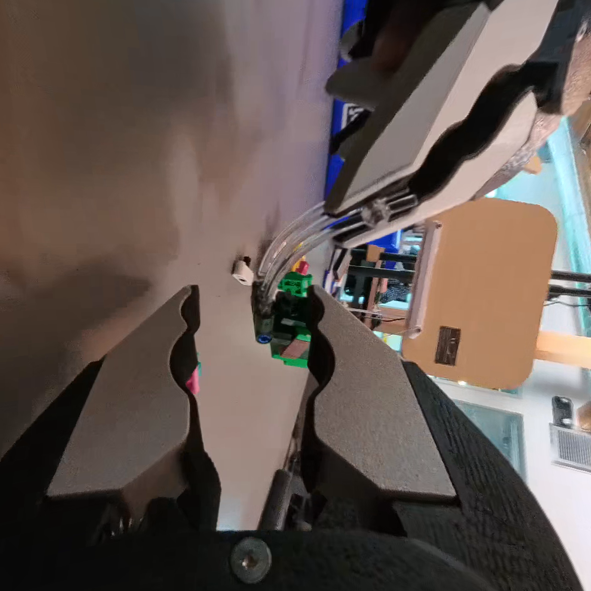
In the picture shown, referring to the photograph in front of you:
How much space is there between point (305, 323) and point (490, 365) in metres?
0.647

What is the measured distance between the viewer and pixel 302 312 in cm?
14.3

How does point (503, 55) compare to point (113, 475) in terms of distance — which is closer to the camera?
point (113, 475)

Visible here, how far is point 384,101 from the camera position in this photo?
0.112 meters

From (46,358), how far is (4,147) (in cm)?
5.7

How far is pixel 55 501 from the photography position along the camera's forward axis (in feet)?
0.178

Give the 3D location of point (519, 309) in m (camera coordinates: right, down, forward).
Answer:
(0.400, 0.031, 0.687)

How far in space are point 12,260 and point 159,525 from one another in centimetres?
7.5

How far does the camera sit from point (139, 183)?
0.125 m

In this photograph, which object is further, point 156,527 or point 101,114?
point 101,114

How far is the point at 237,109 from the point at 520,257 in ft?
2.173

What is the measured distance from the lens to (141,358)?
0.089 metres

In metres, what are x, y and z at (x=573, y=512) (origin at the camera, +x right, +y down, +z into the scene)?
(2.483, 1.988, 3.337)

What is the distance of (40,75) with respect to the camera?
8.5cm

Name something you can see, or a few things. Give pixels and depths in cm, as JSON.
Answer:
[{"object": "green brick model", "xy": [292, 327], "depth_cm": 14.4}]

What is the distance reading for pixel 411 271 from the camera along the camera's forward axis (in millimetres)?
948

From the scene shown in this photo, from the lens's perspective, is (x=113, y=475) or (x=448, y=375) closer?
(x=113, y=475)

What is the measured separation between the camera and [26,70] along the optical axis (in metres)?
0.081
